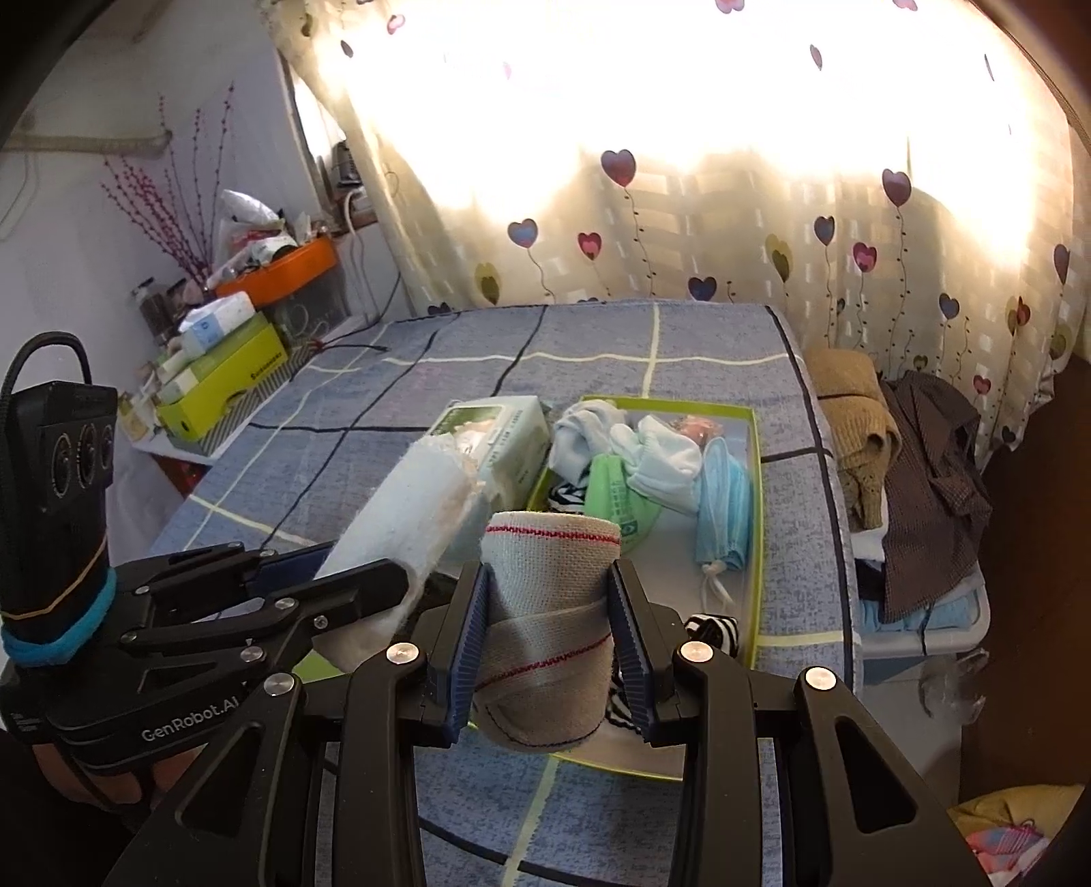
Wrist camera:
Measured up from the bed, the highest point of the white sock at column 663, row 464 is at 64 mm.
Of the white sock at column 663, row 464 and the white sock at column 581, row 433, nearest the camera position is the white sock at column 663, row 464.
